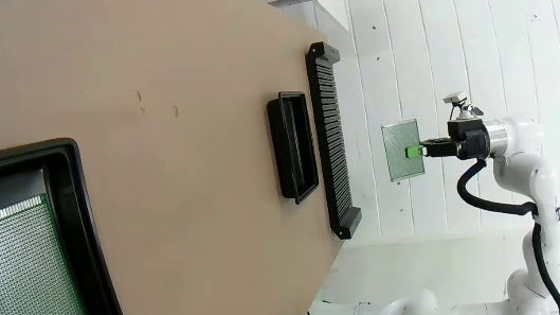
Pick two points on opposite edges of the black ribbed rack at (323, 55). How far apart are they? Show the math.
Real size ≈ 47.4 cm
Edge pixels: (320, 43), (347, 237)
Size in the image = √((347 − 320)² + (237 − 43)²) = 196 px
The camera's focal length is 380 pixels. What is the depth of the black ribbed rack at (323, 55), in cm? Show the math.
Distance = focal length × real size ÷ size in the image = 380 × 47.4 ÷ 196 = 91.9 cm
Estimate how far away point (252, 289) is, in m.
0.522
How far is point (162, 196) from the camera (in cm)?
35.3
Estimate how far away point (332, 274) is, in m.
2.262
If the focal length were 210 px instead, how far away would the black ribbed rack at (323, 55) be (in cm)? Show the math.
Distance = focal length × real size ÷ size in the image = 210 × 47.4 ÷ 196 = 50.8 cm
